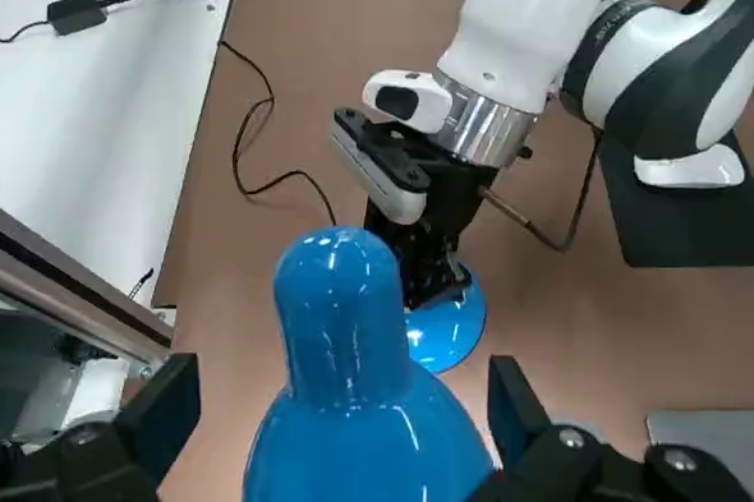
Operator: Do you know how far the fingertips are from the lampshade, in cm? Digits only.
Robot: 3.1
